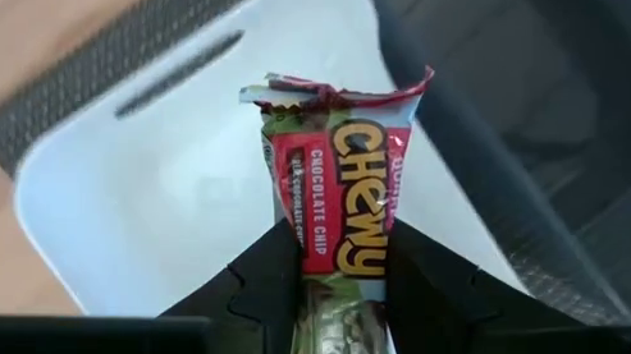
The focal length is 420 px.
Input: Depth to the white tray at x=167, y=203, please. (in centimeters) Spell it out.
Output: twenty centimetres
Input: From the viewpoint of this shot, is the red multicolour granola bar at x=339, y=183 under 6 centimetres away? (yes/no)
Output: no
Input: Quick one: depth of the point at x=181, y=133, in centimeters? Spell it out.
Output: twenty-one centimetres
